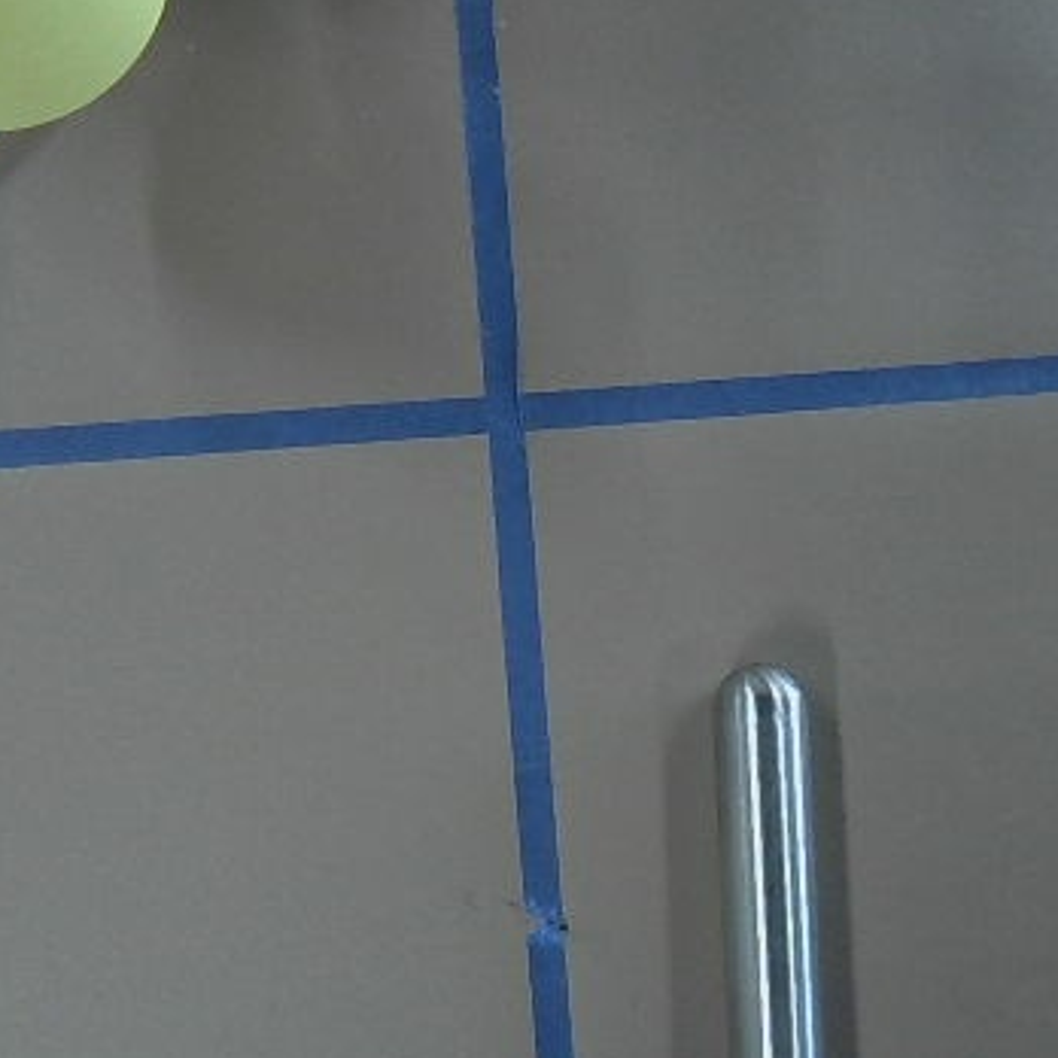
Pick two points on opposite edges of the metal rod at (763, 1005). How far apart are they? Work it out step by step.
Real size: about 2.3 cm
Opposite edges: (732, 1007), (820, 1003)
Size in the image = sqrt((820 - 732)^2 + (1007 - 1003)^2) = 88 px
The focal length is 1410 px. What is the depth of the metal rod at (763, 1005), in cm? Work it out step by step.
Depth = focal length * real size / size in the image = 1410 * 2.3 / 88 = 36.9 cm
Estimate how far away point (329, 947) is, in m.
0.374
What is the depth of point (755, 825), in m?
0.363
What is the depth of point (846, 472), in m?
0.376
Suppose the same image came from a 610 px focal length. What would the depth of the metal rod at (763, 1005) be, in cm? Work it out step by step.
Depth = focal length * real size / size in the image = 610 * 2.3 / 88 = 15.9 cm
